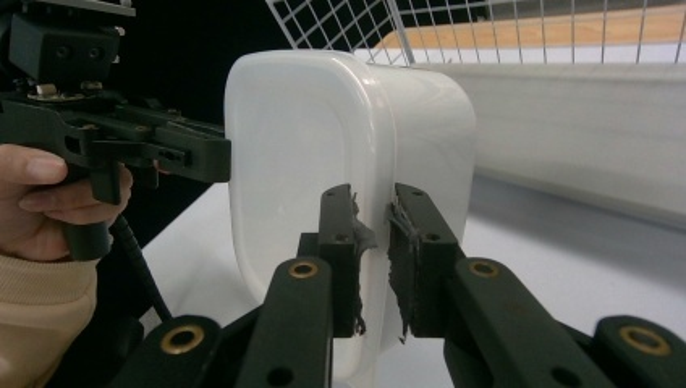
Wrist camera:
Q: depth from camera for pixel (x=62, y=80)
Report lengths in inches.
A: 7.6 in.
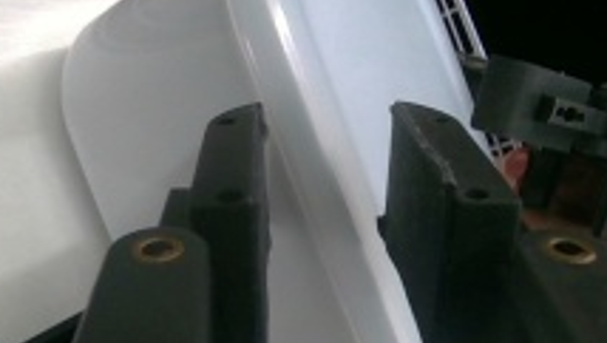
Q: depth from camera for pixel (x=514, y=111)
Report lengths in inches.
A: 7.5 in.
